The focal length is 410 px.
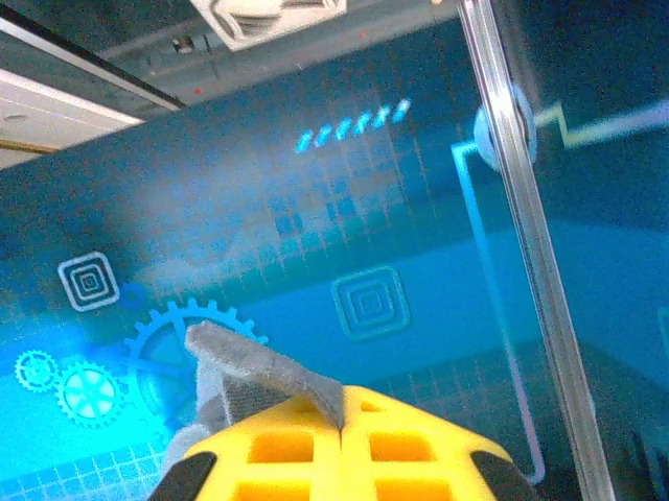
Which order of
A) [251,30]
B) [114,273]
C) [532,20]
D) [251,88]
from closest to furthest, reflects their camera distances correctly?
[532,20], [251,88], [114,273], [251,30]

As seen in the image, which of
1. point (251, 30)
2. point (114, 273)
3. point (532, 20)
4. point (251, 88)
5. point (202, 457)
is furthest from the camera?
point (251, 30)

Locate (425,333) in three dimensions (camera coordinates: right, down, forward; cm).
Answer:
(15.1, 13.2, 68.6)

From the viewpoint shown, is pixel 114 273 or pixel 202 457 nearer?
pixel 202 457

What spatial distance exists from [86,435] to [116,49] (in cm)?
317.0

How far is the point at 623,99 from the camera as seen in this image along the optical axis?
0.378 m

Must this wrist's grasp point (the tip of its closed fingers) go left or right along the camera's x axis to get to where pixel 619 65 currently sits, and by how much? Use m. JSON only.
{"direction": "right", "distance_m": 0.257}

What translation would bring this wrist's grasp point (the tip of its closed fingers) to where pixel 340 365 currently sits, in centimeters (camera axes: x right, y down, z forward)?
(0.6, 15.6, 60.8)

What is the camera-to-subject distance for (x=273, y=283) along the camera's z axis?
0.687m

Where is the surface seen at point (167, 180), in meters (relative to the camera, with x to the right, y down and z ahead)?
(-0.276, -0.123, 0.668)

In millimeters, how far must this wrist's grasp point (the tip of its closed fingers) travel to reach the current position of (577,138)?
494

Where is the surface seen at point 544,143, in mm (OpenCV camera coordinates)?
(280, -150, 548)

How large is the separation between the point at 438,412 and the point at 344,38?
3522 millimetres

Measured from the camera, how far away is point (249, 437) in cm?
6.9

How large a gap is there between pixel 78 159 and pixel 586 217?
759 millimetres

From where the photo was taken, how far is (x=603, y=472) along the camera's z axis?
0.665 meters

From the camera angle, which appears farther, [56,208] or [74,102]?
[74,102]

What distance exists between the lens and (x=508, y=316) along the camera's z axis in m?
0.674

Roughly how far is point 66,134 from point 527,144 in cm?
386.2

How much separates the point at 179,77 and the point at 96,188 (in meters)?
3.169

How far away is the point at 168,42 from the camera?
3058 millimetres

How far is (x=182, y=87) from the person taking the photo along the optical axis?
348.6cm

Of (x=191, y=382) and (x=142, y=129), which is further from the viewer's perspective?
(x=191, y=382)

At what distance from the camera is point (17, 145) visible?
10.482 feet

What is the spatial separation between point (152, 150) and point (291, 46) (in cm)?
316.0

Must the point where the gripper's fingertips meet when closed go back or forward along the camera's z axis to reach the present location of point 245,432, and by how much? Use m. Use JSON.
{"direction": "back", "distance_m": 0.023}

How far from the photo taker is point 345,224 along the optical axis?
66.8 centimetres
